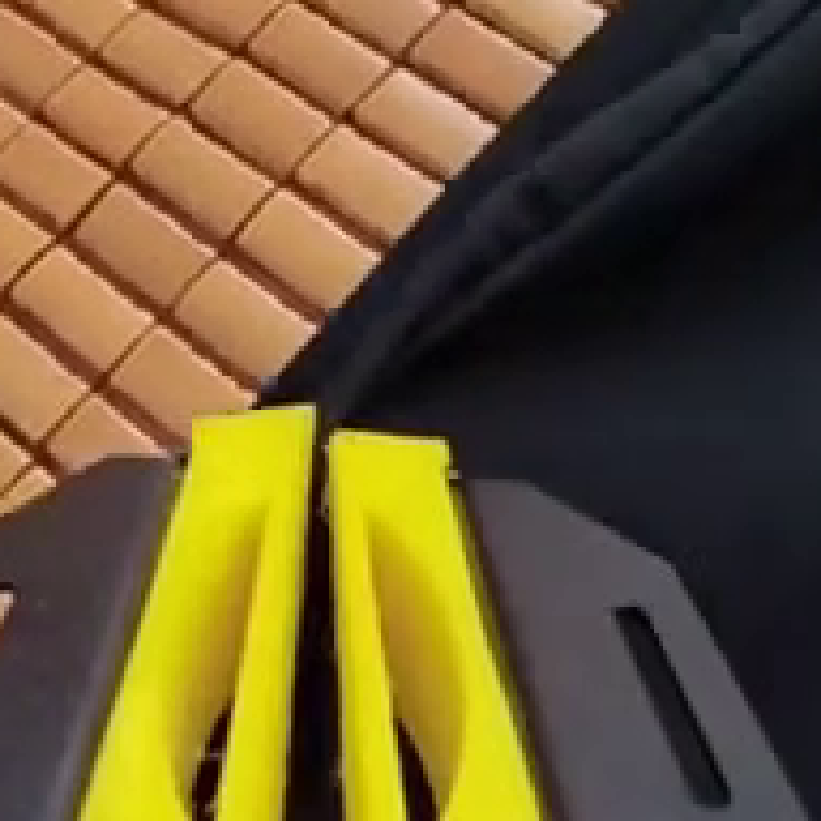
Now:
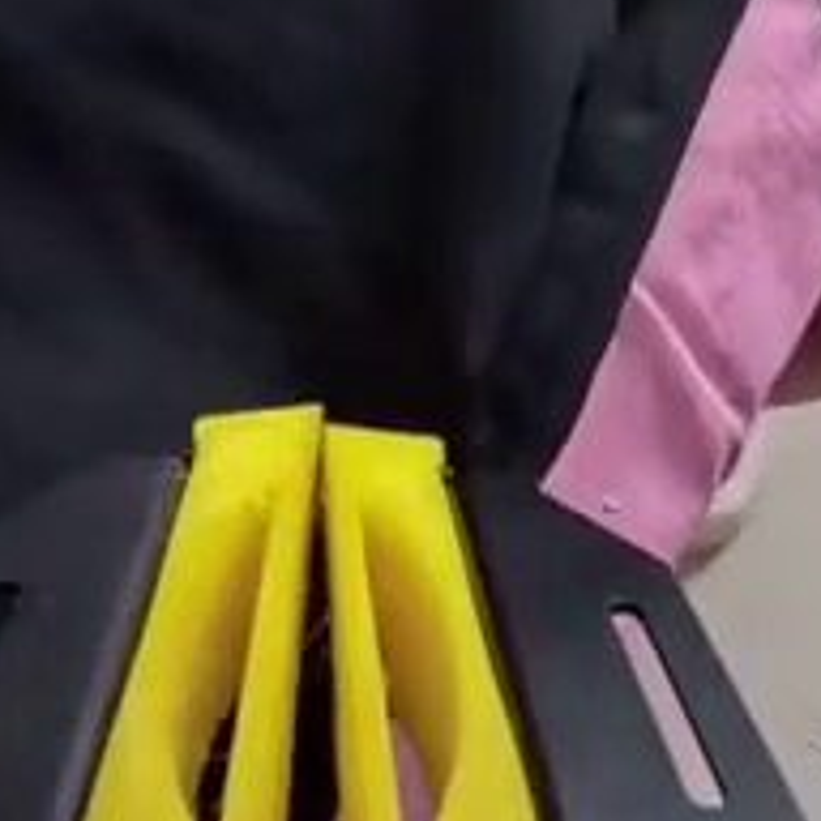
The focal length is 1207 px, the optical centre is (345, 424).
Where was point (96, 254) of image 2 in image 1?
out of view
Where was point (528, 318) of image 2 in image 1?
out of view
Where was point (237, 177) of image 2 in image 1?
out of view
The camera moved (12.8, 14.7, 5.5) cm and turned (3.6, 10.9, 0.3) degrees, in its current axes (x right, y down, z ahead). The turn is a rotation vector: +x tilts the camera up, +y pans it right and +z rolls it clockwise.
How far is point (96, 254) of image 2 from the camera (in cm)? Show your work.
Same point in image 1: out of view, so can't triangulate
Depth ≈ 18.8 cm
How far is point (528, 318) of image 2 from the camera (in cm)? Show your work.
Same point in image 1: out of view, so can't triangulate
Depth ≈ 18.8 cm
